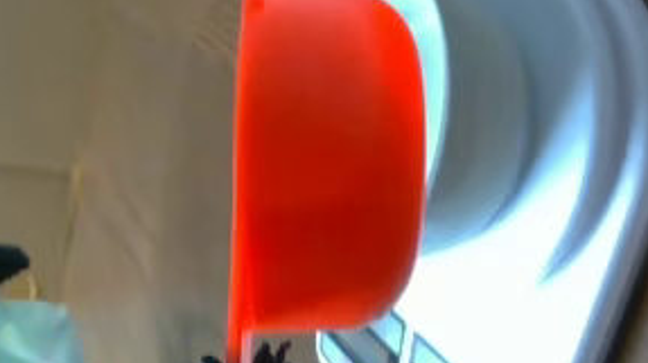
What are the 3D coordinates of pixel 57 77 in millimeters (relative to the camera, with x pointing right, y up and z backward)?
(-371, 145, -978)

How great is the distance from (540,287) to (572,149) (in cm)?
5.0

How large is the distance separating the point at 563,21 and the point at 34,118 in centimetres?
88.5

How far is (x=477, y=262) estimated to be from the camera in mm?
267

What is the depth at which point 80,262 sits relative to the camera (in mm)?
988

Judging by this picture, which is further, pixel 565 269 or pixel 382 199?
pixel 565 269

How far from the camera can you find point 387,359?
338 mm

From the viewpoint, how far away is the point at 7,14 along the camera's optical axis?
92.3cm

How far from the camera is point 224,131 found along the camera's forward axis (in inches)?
22.57

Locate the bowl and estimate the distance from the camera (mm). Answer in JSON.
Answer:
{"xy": [500, 66], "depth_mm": 235}

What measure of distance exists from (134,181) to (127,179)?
0.032 m

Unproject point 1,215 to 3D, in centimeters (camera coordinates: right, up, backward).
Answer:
(-46.9, -5.0, -101.3)

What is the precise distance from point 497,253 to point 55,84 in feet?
2.801

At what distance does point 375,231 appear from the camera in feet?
0.323

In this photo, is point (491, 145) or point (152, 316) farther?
point (152, 316)

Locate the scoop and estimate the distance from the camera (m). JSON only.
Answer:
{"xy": [330, 156], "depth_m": 0.097}

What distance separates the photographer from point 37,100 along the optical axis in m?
0.977

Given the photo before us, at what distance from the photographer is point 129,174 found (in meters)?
0.802

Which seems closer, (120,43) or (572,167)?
(572,167)
